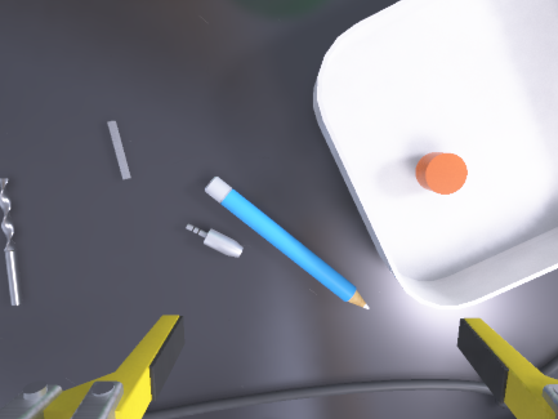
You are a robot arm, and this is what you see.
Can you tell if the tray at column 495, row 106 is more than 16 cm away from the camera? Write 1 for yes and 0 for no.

1

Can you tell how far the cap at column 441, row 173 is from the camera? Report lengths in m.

0.214

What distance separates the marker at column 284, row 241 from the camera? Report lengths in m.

0.235

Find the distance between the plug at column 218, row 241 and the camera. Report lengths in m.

0.238

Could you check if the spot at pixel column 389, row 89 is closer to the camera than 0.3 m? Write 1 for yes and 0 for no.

1

